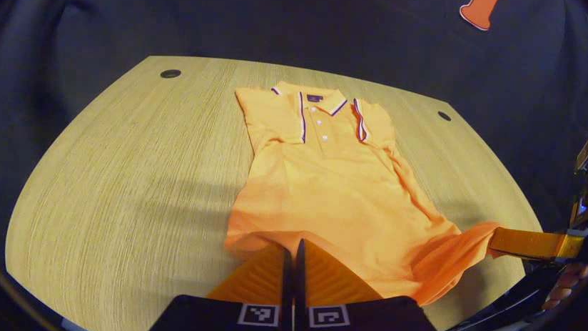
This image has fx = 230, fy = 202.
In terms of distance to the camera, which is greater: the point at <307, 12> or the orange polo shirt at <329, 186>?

The point at <307, 12>.

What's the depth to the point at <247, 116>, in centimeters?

Approx. 41.2 centimeters.

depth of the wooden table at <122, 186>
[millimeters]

Approx. 255 millimeters.

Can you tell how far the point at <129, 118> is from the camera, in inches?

Approx. 14.1 inches.

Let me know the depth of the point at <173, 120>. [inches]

Approx. 14.9 inches.

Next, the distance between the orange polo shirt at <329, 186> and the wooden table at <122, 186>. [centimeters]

Approx. 30.1 centimeters.

